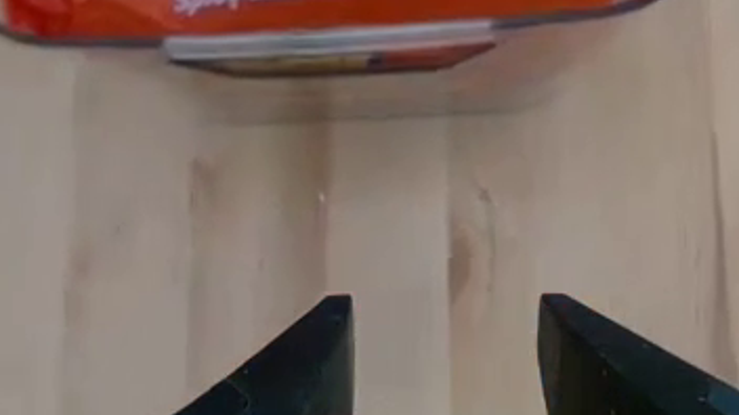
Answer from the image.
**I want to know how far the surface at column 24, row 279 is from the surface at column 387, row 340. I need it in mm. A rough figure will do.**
Around 134 millimetres.

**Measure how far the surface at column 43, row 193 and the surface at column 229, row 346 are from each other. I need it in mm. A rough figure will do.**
Somewhere around 91 millimetres.

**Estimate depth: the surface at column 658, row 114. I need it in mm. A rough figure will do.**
Its depth is about 233 millimetres.

